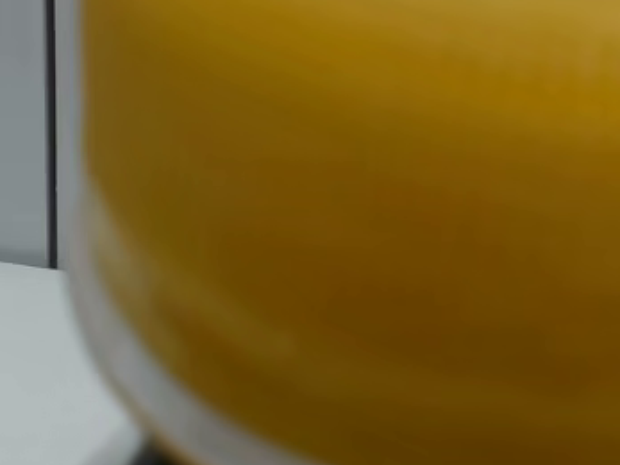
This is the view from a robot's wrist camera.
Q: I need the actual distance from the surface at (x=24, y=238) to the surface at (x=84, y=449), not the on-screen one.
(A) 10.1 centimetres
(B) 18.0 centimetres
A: (A) 10.1 centimetres
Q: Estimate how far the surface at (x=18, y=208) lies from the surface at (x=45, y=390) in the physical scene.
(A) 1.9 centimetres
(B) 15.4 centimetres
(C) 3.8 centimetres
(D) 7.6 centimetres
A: (D) 7.6 centimetres
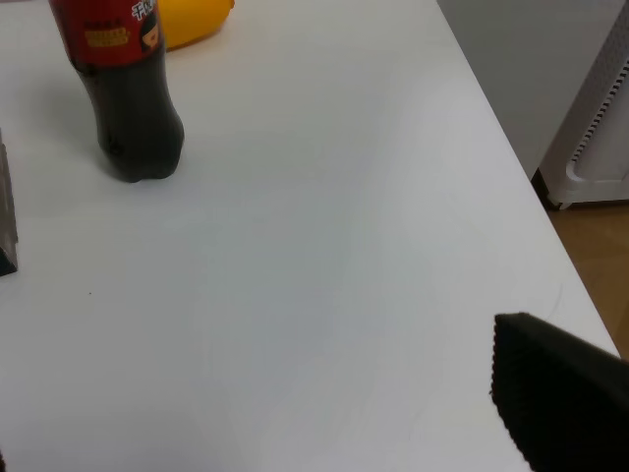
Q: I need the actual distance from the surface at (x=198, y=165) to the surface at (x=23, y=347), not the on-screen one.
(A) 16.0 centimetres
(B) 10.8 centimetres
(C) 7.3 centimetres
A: (A) 16.0 centimetres
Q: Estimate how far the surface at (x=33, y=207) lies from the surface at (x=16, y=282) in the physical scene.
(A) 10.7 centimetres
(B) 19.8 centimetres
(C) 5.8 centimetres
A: (C) 5.8 centimetres
